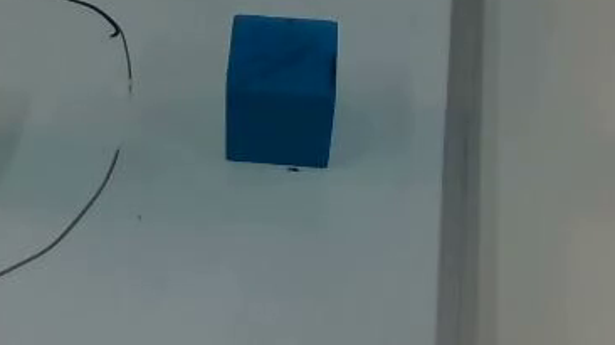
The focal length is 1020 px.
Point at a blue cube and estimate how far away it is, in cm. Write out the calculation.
Pixel: (283, 59)
Edge pixels: (276, 164), (285, 18)
Size in the image = sqrt((285 - 276)**2 + (164 - 18)**2) = 146 px
Physical size ~ 6.8 cm
Distance = focal length * physical size / size in the image = 1020 * 6.8 / 146 = 47.5 cm
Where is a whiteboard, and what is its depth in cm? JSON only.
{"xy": [283, 300], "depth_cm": 43.3}
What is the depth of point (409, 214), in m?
0.460
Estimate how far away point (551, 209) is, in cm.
46.3
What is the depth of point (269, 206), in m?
0.466
